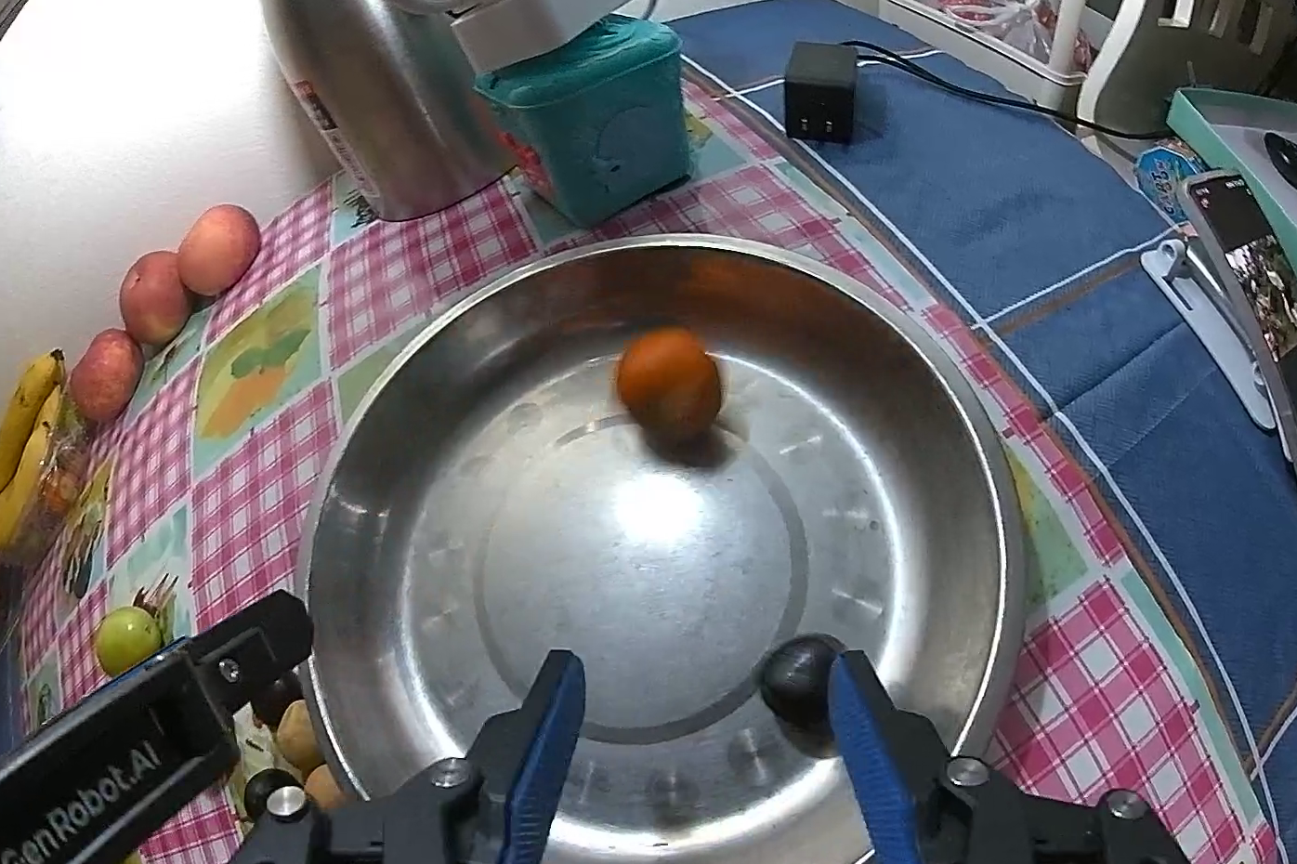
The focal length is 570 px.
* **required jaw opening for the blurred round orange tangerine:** 0.035 metres
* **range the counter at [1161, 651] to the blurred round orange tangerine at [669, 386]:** 0.195 metres
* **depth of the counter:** 0.146 metres
